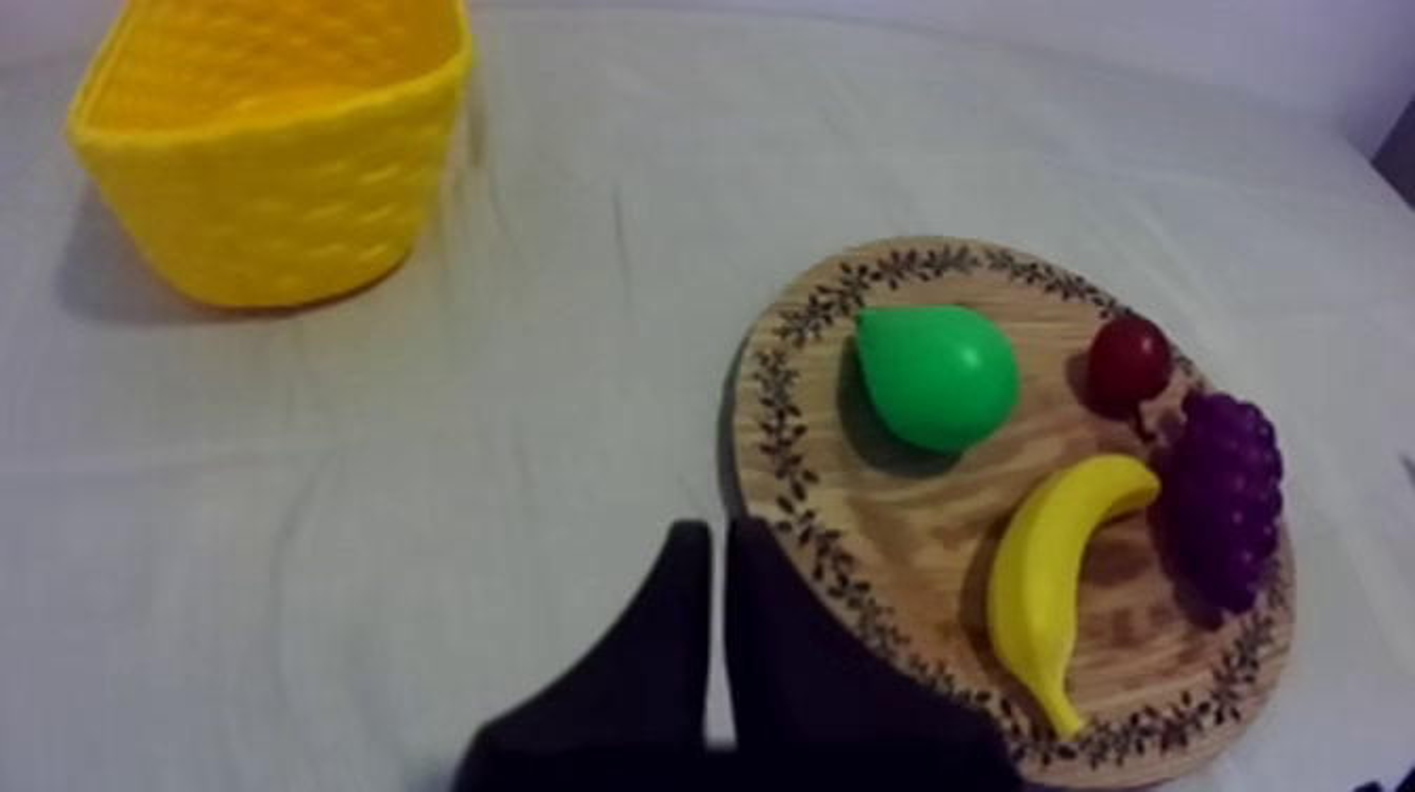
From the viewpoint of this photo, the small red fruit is 38 centimeters away.
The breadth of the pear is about 7 centimeters.
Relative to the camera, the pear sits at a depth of 34 centimeters.
